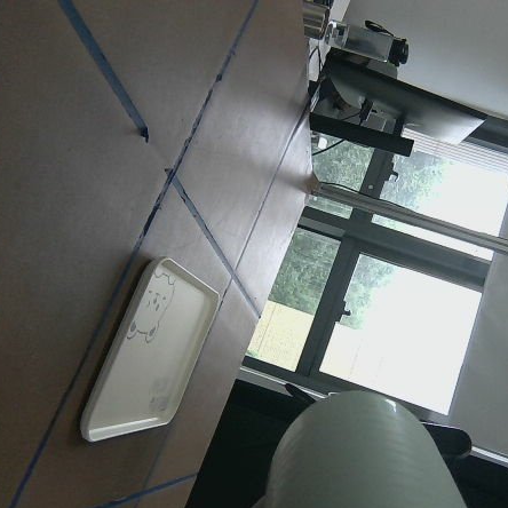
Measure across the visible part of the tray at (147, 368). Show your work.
Real size ≈ 22.4 cm
Edge pixels: (120, 434), (188, 272)
Size in the image = √((188 − 120)² + (434 − 272)²) = 176 px
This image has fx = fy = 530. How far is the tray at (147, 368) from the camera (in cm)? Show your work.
Distance = focal length × real size / size in the image = 530 × 22.4 / 176 = 67.5 cm
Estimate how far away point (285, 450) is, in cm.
16.7
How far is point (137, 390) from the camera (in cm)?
69.8
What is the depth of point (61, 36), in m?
0.357
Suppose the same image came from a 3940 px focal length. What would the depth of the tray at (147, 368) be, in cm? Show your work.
Distance = focal length × real size / size in the image = 3940 × 22.4 / 176 = 501.5 cm
